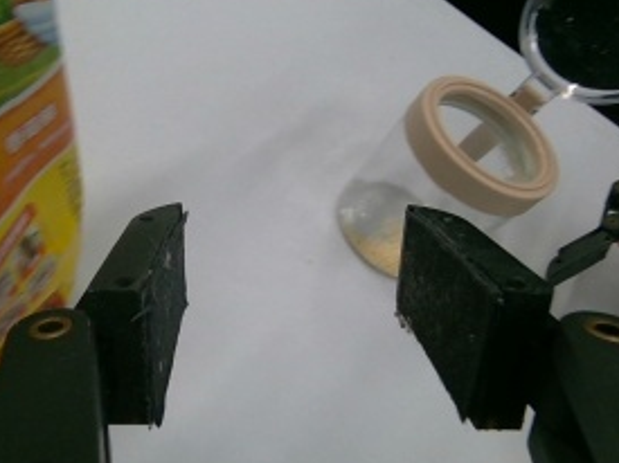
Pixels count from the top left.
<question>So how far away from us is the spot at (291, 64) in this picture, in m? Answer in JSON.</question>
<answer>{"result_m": 0.371}</answer>
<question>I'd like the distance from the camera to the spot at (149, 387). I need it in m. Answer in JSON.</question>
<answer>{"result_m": 0.075}</answer>
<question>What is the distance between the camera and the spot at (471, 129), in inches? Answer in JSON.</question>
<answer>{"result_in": 11.6}</answer>
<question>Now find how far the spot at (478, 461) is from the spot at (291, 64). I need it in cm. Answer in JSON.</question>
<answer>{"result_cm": 28.7}</answer>
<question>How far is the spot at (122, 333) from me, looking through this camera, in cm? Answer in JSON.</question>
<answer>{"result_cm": 7.1}</answer>
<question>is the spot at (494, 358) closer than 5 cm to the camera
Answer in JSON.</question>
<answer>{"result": false}</answer>
